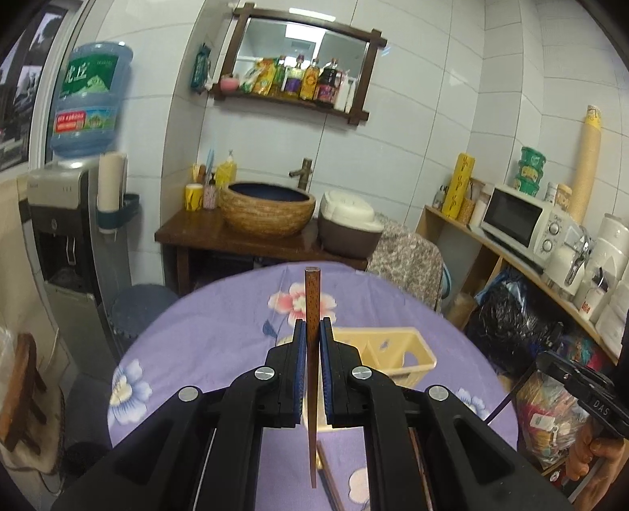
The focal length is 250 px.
<question>The spot at x=409, y=122 from the spot at x=142, y=109, distance, in centimetres? Just the number.</question>
<answer>125.0</answer>
<question>The spot at x=493, y=296 from the spot at x=387, y=170, distance, in centimetres? Just the number.</question>
<answer>83.3</answer>
<question>The spot at x=227, y=366 from the spot at x=487, y=155, distance, in centimetres? Just the number.</question>
<answer>151.5</answer>
<question>Hey, which is nearer the camera, the spot at x=142, y=109 or the spot at x=409, y=122?</question>
<answer>spot at x=142, y=109</answer>
<question>By what amount is the spot at x=493, y=296 deeper than the spot at x=227, y=366, in centimetres? Just the number.</question>
<answer>39.6</answer>
<question>Determine whether the spot at x=487, y=155 is located at a distance greater than 81 cm from the camera. Answer yes or no.</question>
<answer>Yes.</answer>
<question>Does the gap between the lens and the spot at x=482, y=85 exceed 50 cm? Answer yes or no.</question>
<answer>Yes.</answer>
